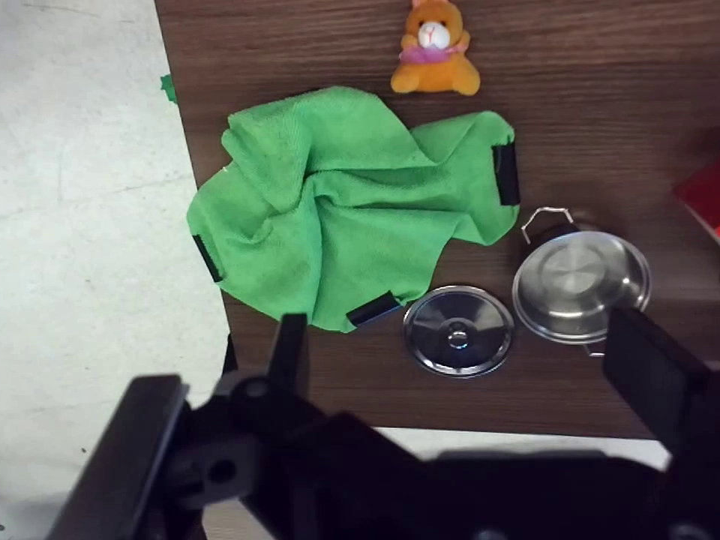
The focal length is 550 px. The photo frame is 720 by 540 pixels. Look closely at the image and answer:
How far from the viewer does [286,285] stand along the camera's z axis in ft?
1.58

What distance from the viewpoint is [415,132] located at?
0.40m

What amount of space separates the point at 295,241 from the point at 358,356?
0.451 feet

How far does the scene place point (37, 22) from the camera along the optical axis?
111.3 centimetres

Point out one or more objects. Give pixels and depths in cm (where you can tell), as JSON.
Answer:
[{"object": "wire handle", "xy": [547, 210]}, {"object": "lid", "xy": [459, 319], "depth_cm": 48.0}]

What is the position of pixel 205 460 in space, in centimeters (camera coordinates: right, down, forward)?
(-2.9, 3.6, 10.5)

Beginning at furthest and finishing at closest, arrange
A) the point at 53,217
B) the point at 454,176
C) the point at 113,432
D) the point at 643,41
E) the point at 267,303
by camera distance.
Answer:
the point at 53,217
the point at 267,303
the point at 454,176
the point at 643,41
the point at 113,432

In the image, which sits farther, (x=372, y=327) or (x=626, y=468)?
(x=372, y=327)

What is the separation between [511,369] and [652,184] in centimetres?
19.7

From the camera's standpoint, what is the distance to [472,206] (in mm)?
428

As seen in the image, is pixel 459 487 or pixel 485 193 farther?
pixel 485 193

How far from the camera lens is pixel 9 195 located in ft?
4.35

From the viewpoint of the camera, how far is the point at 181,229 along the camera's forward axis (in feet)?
4.19

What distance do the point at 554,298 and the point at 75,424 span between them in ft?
5.46

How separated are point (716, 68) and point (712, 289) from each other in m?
0.17

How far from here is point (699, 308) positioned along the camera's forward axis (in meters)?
0.44

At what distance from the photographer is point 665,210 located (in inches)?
15.97

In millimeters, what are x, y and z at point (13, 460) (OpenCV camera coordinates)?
(-1135, 623, 1822)
